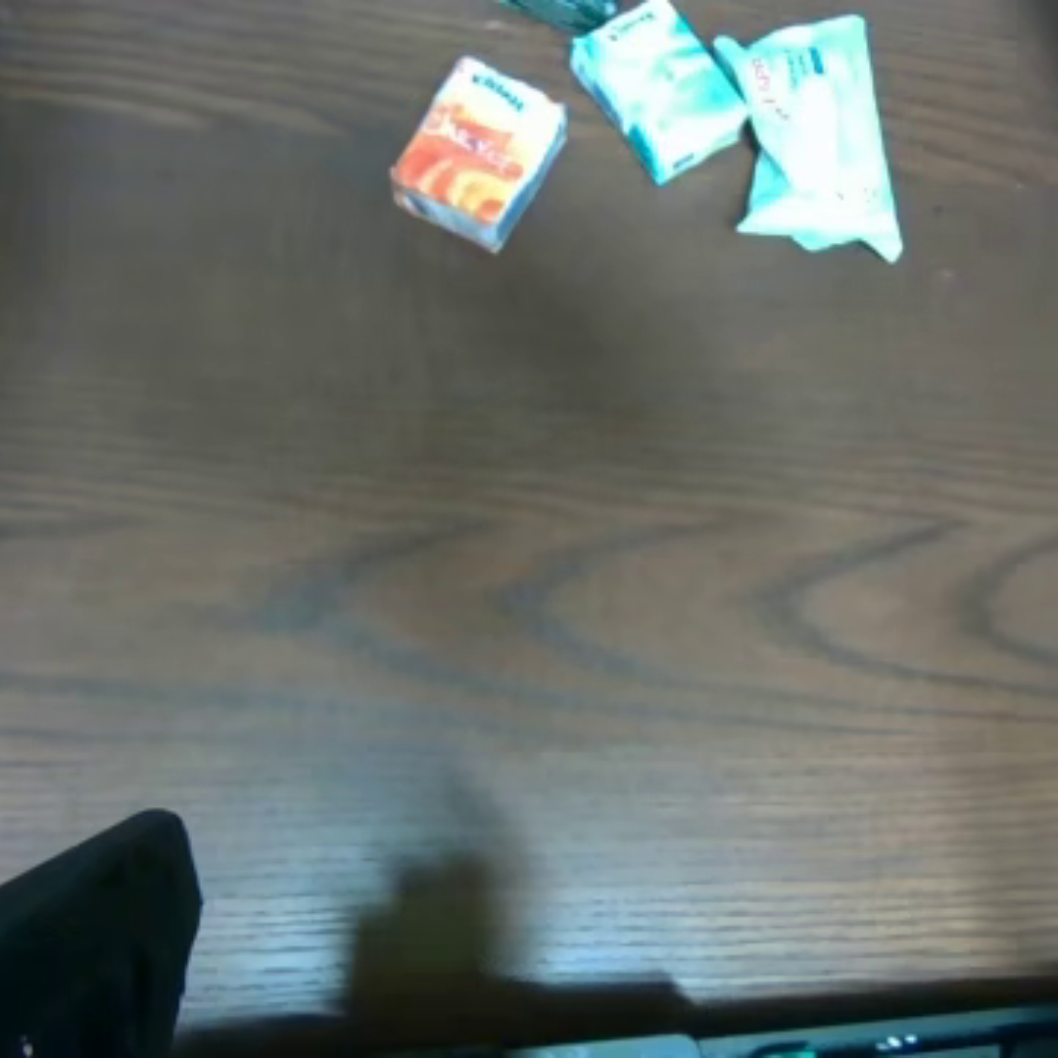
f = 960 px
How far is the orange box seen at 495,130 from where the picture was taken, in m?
~0.421 m
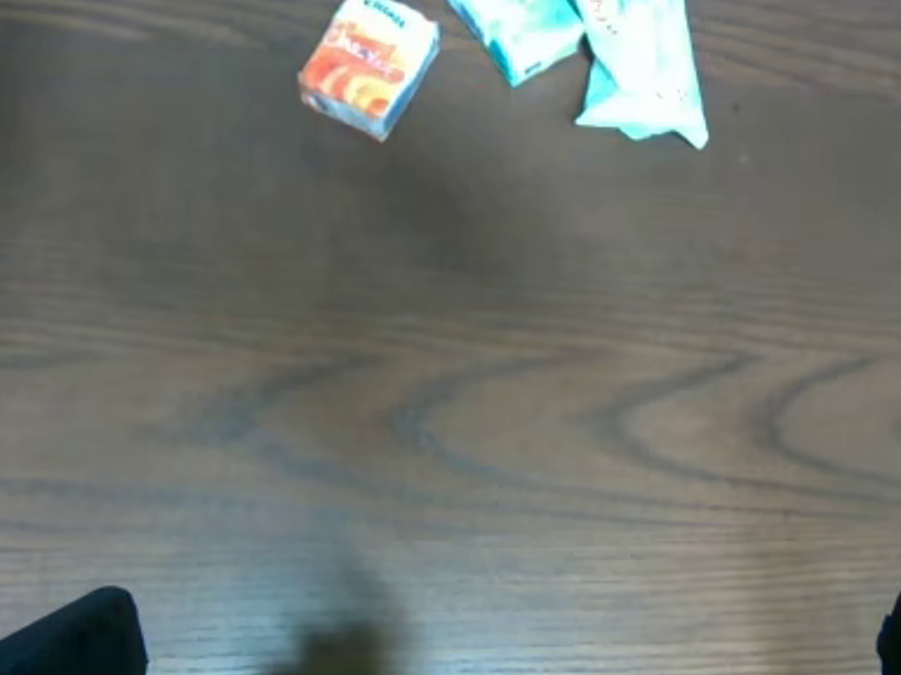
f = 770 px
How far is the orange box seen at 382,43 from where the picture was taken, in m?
~0.421 m
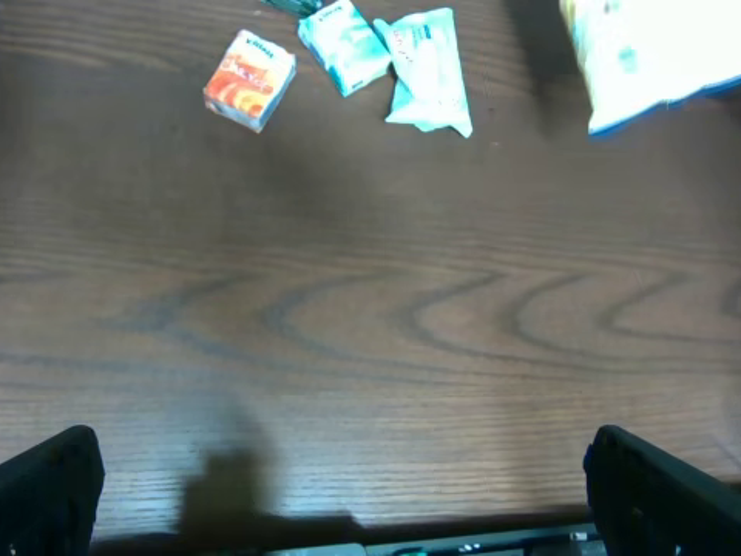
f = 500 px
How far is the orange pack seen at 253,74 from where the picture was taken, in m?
~0.418 m
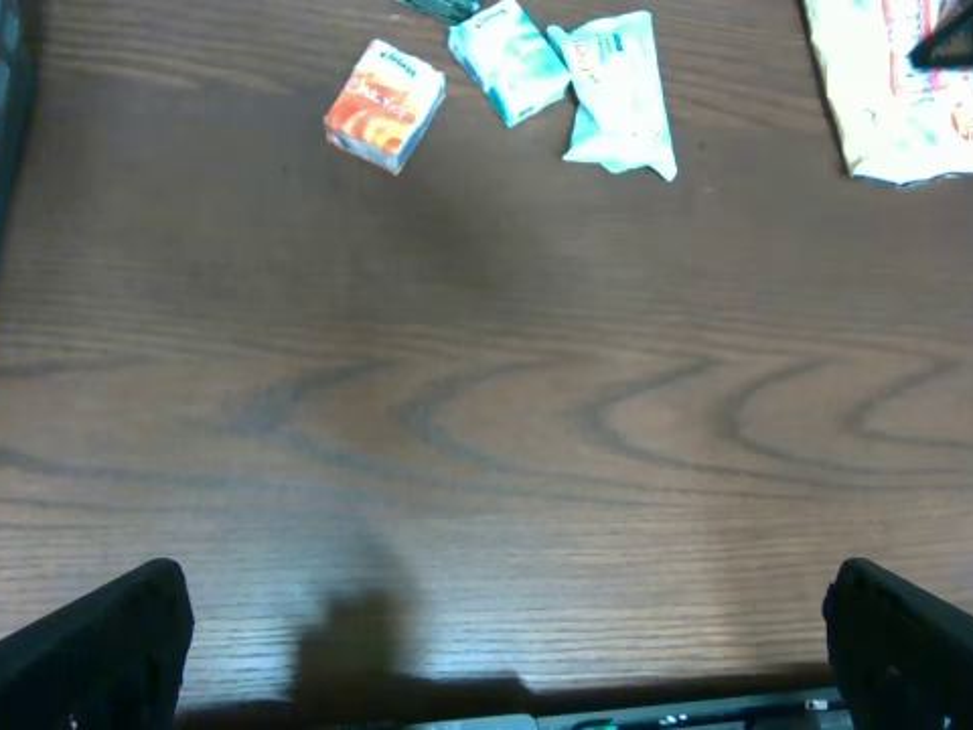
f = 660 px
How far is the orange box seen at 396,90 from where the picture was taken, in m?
~0.421 m
